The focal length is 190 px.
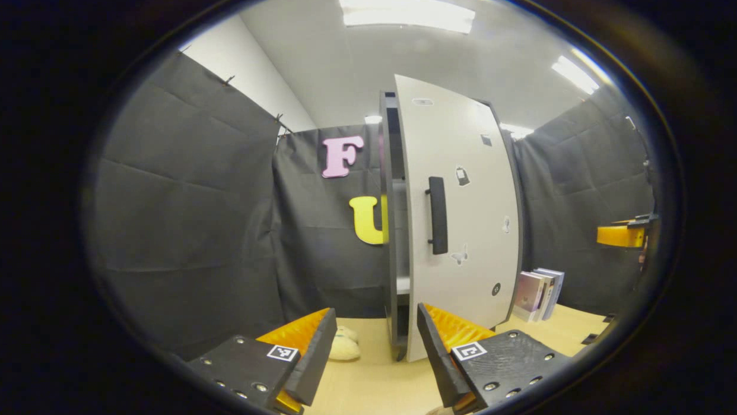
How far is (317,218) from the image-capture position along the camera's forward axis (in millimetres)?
1072

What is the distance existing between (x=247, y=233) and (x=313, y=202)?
445 mm

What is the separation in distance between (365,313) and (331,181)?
0.920 metres

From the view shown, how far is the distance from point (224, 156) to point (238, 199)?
26.7 cm

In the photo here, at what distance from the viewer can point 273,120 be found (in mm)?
1153

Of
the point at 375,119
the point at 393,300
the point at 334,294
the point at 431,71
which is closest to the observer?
the point at 393,300

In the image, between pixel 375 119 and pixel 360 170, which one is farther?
pixel 375 119

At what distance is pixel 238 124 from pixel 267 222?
68.6cm

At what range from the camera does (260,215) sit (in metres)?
0.945

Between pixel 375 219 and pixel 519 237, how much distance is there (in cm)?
76.9

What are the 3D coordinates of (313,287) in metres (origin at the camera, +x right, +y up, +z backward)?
(-0.313, -0.515, -0.957)

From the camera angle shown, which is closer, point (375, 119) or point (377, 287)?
point (377, 287)

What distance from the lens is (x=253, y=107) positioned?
0.898 metres

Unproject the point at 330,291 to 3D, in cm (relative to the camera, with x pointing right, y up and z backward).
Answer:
(-21.6, -53.4, -95.0)

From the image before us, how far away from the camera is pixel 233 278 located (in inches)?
25.93

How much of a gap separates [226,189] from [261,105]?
126.8 cm

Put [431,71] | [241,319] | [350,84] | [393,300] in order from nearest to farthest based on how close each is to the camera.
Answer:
[393,300]
[241,319]
[431,71]
[350,84]

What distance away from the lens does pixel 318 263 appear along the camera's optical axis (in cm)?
99.1

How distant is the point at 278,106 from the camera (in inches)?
66.95

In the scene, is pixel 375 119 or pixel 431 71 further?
pixel 375 119

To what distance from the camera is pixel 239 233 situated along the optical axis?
0.778 metres

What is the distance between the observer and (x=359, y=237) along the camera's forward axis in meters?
1.042

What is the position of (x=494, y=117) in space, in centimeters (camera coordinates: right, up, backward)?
(42.2, 34.4, -46.5)
